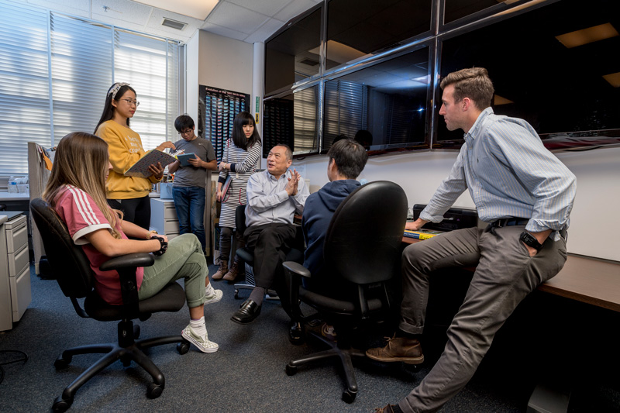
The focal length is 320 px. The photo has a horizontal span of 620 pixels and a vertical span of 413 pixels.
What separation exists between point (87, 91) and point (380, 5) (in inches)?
136

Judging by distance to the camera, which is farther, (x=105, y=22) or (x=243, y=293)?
(x=105, y=22)

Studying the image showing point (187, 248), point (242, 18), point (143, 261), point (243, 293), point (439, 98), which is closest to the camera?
point (143, 261)

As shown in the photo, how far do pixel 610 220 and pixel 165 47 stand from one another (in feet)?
15.4

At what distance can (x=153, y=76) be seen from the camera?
405cm

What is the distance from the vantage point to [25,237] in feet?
7.11

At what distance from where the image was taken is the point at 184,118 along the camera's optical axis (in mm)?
2998

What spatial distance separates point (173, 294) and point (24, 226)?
59.9 inches

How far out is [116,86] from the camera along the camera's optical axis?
2104mm

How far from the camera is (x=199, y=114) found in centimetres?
364

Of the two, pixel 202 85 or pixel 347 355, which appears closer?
pixel 347 355

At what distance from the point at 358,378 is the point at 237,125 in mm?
2269

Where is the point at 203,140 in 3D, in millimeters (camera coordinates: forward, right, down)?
(3193, -1077, -666)

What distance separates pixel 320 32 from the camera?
2.89m

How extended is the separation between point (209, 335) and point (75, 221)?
3.43 feet

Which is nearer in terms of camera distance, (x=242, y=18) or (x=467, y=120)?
(x=467, y=120)

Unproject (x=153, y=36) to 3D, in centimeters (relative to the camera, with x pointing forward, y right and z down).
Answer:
(399, -197, -215)

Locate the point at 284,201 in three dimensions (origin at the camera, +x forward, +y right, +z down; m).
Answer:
(2.27, -0.19, -0.04)

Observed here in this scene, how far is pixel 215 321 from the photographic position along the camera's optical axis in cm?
209

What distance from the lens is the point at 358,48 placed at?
8.15 feet

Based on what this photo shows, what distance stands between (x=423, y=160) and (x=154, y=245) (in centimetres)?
170

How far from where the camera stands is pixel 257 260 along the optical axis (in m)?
1.92

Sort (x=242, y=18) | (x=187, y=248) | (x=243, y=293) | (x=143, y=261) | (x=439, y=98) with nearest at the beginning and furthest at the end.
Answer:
(x=143, y=261), (x=187, y=248), (x=439, y=98), (x=243, y=293), (x=242, y=18)
